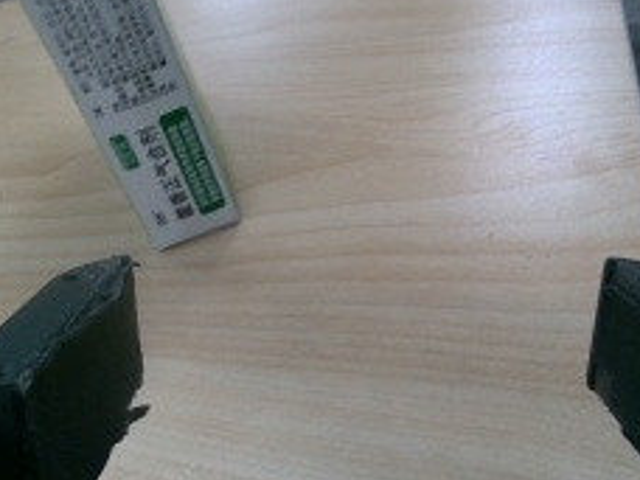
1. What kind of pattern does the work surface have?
It has a wood-grain pattern of fine streaks.
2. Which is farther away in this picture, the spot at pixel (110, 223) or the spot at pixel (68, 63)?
the spot at pixel (110, 223)
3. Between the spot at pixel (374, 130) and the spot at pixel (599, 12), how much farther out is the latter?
3.4 cm
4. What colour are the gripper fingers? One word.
Black
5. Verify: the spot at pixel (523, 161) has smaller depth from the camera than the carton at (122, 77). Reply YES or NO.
NO
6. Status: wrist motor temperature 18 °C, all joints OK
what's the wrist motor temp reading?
18 °C
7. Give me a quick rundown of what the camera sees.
A slim printed box with Chinese text and green panels lies on a light wood-look surface at the upper left. Two dark gripper fingers poke in from the lower left and right edges, with nothing between them.
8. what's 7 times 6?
7 times 6 is 42.
